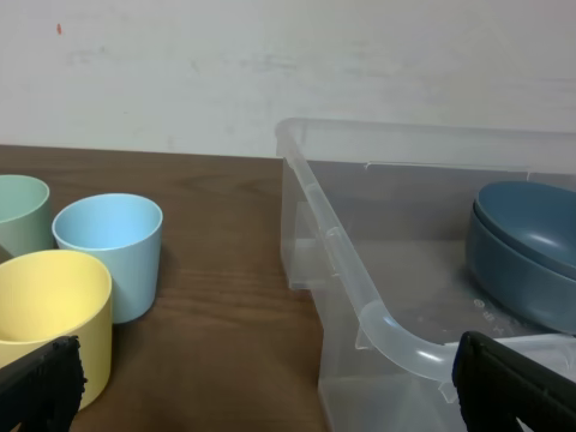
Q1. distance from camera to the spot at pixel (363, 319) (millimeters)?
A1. About 161 millimeters.

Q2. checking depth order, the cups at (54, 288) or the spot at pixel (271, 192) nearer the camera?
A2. The cups at (54, 288).

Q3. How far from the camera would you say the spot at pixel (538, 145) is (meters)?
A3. About 0.421 meters.

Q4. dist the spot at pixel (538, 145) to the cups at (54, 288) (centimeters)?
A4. About 46.6 centimeters.

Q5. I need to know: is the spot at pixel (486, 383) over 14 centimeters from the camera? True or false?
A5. False.

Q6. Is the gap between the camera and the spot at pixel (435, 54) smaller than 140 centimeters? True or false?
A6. True.

